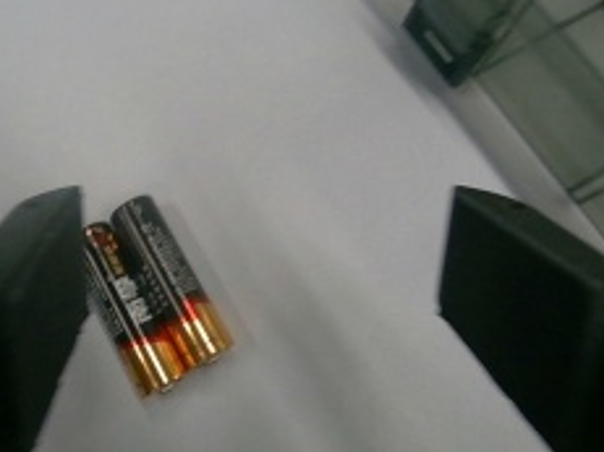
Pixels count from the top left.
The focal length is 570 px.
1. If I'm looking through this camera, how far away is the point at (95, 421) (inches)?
Roughly 6.0 inches.
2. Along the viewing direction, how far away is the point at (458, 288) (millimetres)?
99 millimetres.
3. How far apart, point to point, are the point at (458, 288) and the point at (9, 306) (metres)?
It comes to 0.070 metres.
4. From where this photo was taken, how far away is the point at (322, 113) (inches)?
7.2 inches from the camera.
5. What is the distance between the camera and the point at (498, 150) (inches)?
It's about 7.3 inches away.
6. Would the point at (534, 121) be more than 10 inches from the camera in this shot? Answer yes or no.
No.
